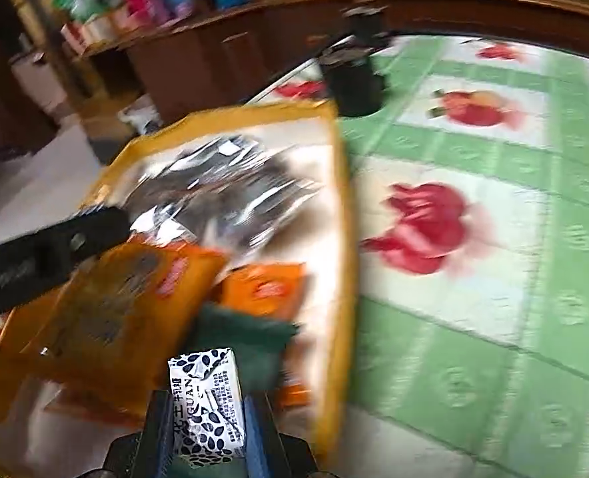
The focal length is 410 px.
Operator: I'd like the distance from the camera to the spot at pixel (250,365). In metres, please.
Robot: Roughly 0.170 metres.
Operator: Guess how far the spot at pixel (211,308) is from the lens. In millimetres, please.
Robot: Roughly 194 millimetres.
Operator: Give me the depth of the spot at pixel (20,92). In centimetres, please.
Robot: Roughly 292.0 centimetres.
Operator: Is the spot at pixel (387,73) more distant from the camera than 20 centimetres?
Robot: Yes.
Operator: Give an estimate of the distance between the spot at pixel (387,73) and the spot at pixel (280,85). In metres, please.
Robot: Roughly 0.129 metres.
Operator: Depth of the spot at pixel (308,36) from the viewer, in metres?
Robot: Roughly 1.298 metres.
